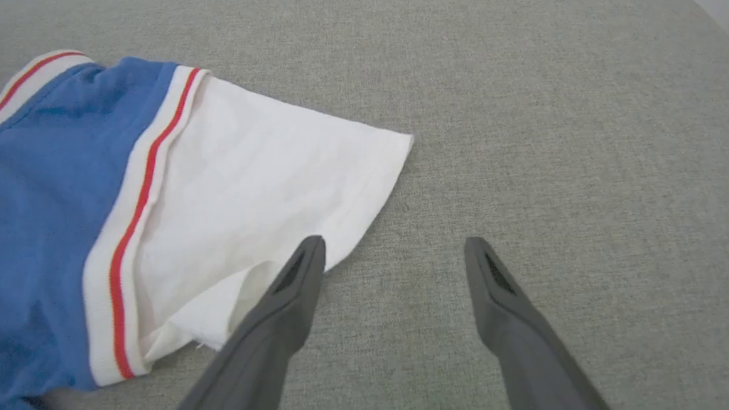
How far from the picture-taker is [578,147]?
17.8cm

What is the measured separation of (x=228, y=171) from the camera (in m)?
0.180

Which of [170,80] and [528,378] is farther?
[170,80]

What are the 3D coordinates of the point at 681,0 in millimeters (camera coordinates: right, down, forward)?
(266, -173, 259)

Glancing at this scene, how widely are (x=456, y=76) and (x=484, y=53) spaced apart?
3.1 centimetres

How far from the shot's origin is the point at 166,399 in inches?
5.68

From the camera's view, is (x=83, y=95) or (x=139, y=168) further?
(x=83, y=95)

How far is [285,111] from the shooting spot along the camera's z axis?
0.197m

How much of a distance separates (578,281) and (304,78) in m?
0.184

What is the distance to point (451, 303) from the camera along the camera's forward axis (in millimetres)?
147

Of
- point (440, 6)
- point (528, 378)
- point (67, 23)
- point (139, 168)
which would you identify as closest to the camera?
point (528, 378)

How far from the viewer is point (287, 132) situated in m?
0.189

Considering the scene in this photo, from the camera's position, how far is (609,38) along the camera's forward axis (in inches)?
8.91

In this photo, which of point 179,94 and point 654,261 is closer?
point 654,261

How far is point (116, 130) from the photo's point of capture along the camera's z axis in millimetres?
197

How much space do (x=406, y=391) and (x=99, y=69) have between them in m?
0.242

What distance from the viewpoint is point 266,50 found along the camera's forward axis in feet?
0.764

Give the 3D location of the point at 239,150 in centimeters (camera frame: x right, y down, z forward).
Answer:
(-6.4, -2.8, 18.6)

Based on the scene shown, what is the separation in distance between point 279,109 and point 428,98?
0.276 feet

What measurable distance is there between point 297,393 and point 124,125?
6.58 inches

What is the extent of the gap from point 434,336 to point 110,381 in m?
0.128

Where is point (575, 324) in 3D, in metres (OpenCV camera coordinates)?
(0.088, 0.050, 0.139)

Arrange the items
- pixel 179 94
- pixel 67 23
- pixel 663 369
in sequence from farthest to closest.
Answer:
1. pixel 67 23
2. pixel 179 94
3. pixel 663 369
